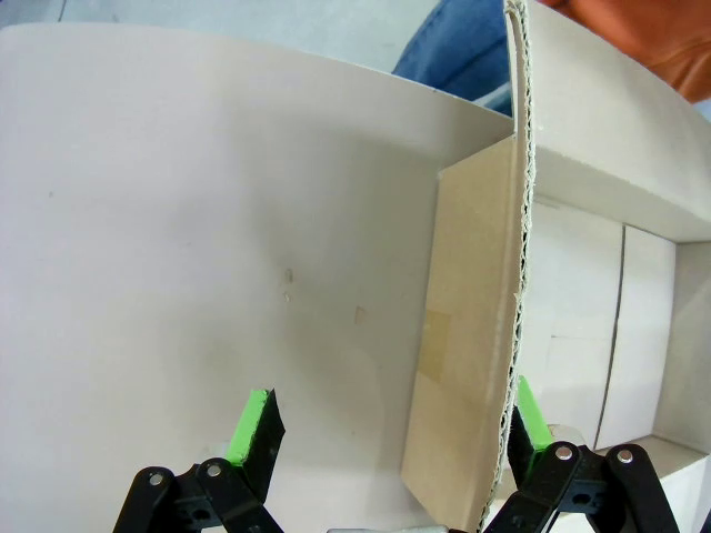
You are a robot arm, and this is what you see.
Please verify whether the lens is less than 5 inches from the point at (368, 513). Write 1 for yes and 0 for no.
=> 0
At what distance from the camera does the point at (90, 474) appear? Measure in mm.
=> The point at (90, 474) sits about 233 millimetres away.
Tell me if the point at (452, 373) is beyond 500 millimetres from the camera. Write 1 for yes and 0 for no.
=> 0
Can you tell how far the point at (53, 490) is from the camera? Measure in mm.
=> 223 millimetres from the camera.
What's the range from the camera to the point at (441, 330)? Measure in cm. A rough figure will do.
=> Around 26 centimetres.
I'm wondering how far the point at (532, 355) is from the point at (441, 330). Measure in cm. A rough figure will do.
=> The distance is about 12 centimetres.
